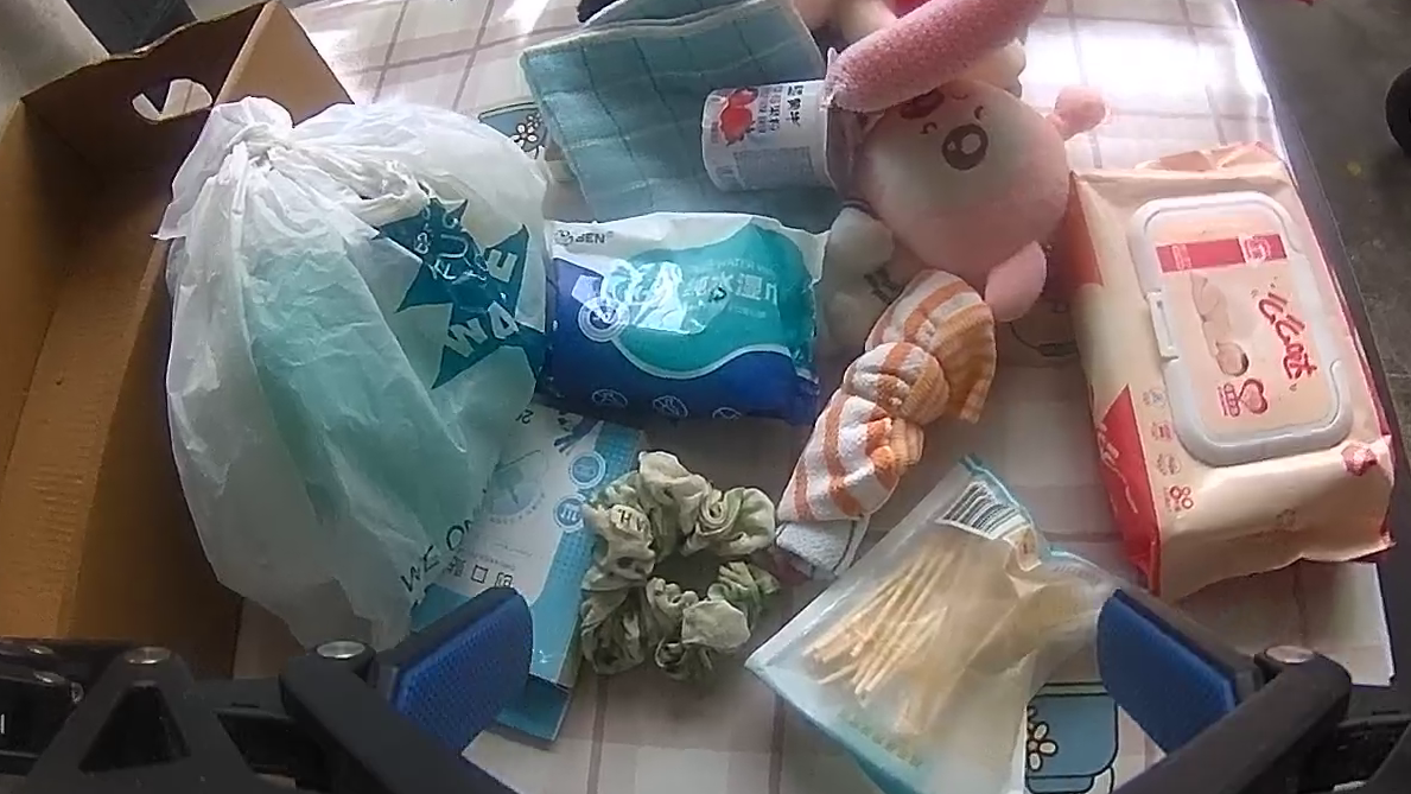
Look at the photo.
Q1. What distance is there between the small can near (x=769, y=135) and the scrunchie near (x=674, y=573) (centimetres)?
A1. 19.1

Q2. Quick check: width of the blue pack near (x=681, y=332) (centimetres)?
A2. 11.3

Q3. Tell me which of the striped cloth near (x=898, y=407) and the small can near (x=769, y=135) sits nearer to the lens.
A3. striped cloth

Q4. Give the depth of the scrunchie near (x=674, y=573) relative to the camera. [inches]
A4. 13.3

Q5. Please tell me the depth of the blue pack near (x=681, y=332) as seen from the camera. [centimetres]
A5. 35.6

